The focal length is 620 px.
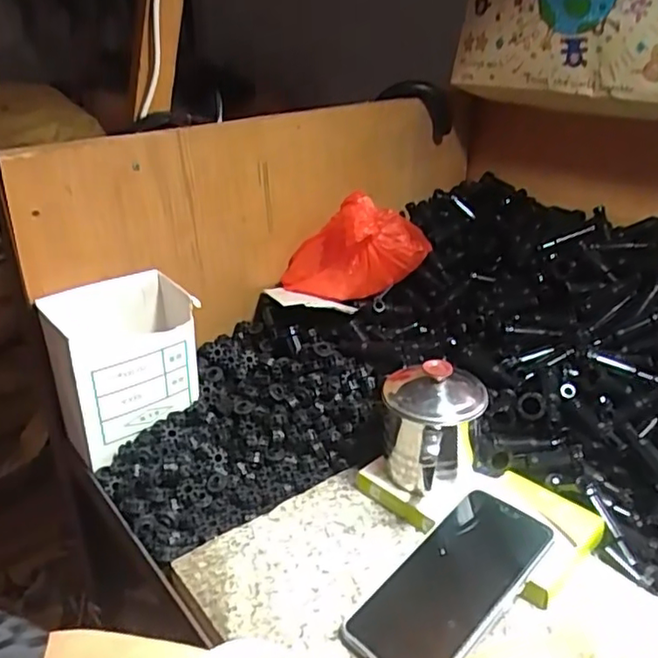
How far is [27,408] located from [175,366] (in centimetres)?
60.9

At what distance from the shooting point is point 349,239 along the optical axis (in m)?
0.627

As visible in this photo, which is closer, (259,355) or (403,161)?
(259,355)

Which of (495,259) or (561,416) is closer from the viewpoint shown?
(561,416)

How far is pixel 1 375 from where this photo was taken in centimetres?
96.2

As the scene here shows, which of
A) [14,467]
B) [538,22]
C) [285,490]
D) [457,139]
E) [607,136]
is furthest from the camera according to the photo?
[14,467]

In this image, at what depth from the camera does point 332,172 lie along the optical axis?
71.2 centimetres

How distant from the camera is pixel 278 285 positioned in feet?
2.386

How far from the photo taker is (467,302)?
0.748 m

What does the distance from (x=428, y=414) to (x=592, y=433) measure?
17.9 centimetres

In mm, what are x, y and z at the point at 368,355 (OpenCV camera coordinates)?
(41, 27, 635)

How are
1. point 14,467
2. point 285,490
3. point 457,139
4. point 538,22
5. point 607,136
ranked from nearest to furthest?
1. point 285,490
2. point 538,22
3. point 607,136
4. point 457,139
5. point 14,467

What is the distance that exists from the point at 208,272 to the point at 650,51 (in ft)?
1.568

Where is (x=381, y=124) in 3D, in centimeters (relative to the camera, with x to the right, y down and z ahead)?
(6.3, -24.4, 74.2)

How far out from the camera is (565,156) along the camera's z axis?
0.780 m

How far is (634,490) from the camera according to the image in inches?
21.01

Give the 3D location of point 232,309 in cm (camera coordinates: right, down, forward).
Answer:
(-10.9, -2.2, 70.4)

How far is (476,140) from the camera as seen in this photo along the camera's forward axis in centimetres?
84.3

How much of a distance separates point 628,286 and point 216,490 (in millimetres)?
454

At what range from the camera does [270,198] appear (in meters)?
0.675

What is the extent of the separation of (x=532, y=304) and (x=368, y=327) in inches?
7.28

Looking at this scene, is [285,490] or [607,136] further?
[607,136]

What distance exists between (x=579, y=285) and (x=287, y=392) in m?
0.338
